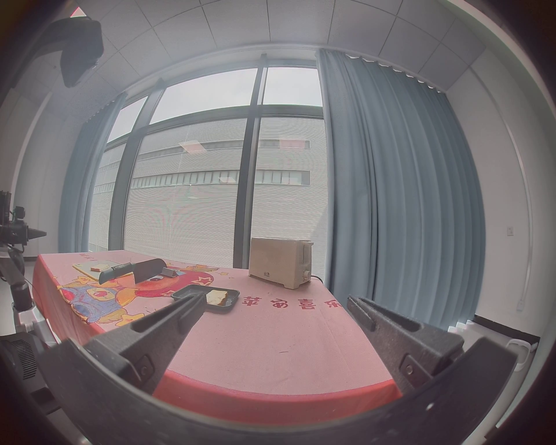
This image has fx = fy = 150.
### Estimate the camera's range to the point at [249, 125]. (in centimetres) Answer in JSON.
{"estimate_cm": 104.6}

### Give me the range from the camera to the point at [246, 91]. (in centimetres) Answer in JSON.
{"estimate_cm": 117.3}

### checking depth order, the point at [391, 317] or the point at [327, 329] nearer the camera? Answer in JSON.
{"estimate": "point at [391, 317]"}

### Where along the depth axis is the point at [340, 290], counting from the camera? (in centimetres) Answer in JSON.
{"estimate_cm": 77.1}

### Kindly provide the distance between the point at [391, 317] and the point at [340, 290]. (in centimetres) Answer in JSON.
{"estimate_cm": 83.7}

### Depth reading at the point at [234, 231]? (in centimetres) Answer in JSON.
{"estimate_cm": 98.0}

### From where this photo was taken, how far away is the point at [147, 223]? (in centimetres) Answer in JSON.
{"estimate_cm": 112.7}

